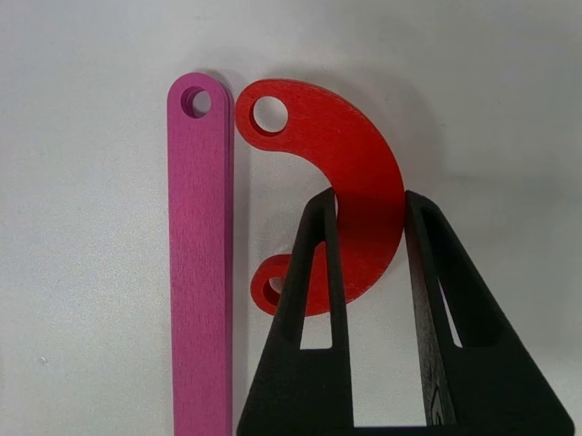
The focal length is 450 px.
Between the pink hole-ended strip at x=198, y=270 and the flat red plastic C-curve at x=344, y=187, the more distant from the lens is the pink hole-ended strip.
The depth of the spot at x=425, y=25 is 12.7 centimeters.
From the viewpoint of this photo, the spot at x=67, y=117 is 15.4 centimeters away.
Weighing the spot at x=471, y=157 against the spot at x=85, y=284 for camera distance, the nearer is the spot at x=471, y=157.
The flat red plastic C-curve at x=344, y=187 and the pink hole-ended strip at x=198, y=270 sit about 5.4 centimeters from each other.
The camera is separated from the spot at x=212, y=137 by 13.7 centimeters.
